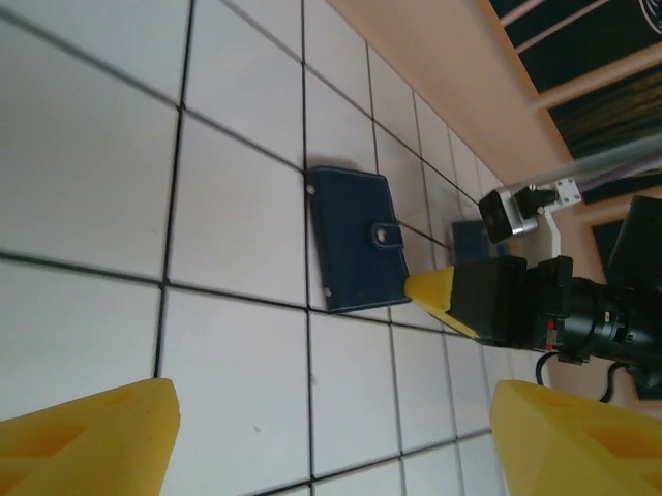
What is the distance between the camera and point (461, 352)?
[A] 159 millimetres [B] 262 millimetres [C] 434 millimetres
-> C
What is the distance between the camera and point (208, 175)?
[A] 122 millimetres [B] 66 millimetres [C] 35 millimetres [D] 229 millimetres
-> D
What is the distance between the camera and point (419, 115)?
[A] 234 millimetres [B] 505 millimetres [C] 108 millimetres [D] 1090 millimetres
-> B
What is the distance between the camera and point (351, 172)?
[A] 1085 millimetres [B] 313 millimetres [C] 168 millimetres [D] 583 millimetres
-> B
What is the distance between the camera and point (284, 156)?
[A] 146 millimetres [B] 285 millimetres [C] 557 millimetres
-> B
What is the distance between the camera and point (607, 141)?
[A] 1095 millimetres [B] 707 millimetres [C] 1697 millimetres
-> B
